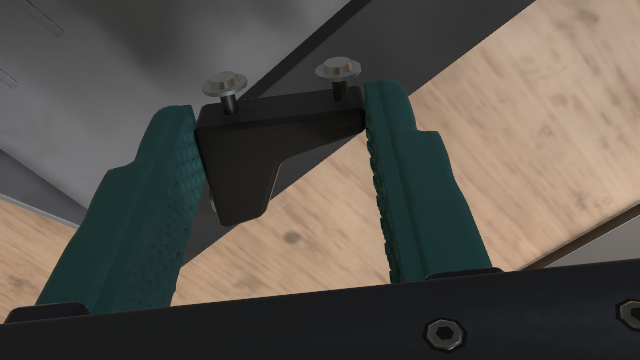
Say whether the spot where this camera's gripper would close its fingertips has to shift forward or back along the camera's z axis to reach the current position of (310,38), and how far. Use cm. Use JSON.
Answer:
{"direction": "forward", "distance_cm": 4.8}

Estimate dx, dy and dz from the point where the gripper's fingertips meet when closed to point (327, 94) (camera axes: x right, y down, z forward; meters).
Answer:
(0.012, -0.008, -0.002)

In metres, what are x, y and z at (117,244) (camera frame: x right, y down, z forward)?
(-0.037, 0.012, 0.100)

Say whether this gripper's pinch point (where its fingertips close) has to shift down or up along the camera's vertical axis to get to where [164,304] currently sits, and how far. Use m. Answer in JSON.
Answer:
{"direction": "down", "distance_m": 0.041}

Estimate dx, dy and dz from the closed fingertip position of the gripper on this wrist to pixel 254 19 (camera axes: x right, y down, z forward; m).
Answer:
(-0.013, -0.042, 0.044)

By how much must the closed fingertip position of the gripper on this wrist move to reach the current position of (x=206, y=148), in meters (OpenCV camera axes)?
(-0.020, 0.007, -0.007)

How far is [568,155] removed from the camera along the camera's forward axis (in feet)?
0.779

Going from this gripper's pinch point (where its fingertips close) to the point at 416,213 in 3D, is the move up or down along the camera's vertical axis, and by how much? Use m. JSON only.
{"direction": "down", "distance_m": 0.021}

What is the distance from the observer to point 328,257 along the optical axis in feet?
0.879

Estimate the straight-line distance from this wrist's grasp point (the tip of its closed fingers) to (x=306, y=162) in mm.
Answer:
84

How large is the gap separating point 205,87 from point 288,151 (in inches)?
1.07

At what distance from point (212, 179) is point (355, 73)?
4.9 cm

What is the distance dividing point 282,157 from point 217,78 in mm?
27

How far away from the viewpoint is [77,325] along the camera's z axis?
6.7cm

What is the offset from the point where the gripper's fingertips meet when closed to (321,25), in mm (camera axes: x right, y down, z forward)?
(11, -41, 46)

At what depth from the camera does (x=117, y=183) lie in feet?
0.383

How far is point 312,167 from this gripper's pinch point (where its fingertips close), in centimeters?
8.6

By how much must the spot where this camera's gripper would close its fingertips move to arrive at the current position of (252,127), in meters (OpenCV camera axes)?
(-0.007, 0.002, -0.010)

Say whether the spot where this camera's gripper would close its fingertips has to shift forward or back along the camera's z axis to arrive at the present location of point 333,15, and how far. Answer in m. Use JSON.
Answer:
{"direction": "forward", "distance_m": 0.044}

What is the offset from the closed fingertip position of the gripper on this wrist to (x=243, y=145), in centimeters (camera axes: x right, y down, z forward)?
(-1.0, 0.6, -0.7)
